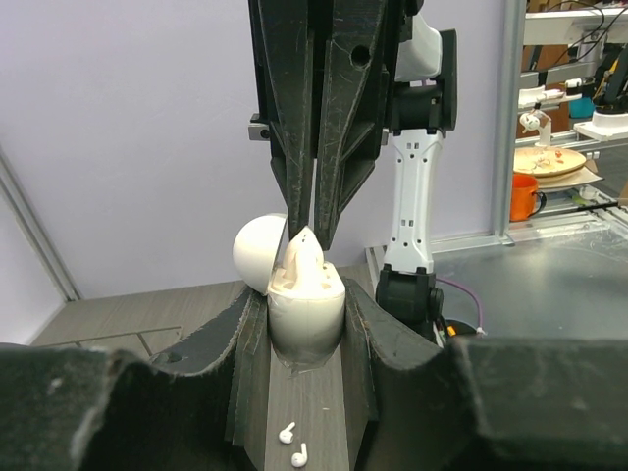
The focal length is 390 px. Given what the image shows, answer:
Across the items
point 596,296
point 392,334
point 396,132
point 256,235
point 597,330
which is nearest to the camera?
point 392,334

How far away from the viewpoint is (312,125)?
0.528ft

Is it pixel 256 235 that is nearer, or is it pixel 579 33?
pixel 256 235

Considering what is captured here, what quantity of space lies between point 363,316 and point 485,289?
0.665 meters

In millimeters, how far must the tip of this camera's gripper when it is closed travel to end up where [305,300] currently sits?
40

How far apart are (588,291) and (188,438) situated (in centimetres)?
76.5

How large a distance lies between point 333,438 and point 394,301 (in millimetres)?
192

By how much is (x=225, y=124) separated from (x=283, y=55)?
0.625 m

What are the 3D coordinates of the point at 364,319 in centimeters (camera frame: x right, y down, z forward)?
(1.3, 2.1, 9.7)

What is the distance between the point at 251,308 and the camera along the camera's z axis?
0.349 ft

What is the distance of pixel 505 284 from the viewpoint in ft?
2.284

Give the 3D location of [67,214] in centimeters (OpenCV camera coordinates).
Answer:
(-54.5, -5.1, 84.0)

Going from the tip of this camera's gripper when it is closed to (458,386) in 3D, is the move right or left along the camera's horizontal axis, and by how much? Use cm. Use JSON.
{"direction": "right", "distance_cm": 1.7}

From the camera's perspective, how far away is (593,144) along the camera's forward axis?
45.13 inches

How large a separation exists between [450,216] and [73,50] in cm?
79.8

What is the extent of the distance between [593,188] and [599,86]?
15.10 inches

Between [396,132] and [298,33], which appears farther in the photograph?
[396,132]

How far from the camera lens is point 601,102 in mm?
1141

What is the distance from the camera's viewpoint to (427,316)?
527 mm

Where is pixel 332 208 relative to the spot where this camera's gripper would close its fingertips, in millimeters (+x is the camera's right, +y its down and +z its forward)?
(10, -30, 7)

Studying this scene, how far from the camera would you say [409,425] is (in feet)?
0.173

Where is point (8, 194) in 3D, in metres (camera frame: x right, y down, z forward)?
(-0.639, -0.089, 0.794)

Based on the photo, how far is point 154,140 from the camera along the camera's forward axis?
763 mm

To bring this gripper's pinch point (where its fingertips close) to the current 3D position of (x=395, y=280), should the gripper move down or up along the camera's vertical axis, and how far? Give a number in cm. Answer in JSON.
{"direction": "down", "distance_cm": 4.0}

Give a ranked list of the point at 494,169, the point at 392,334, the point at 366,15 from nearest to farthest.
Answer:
1. the point at 392,334
2. the point at 366,15
3. the point at 494,169

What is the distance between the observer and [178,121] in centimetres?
74.5

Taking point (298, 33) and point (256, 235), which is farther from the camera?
point (298, 33)
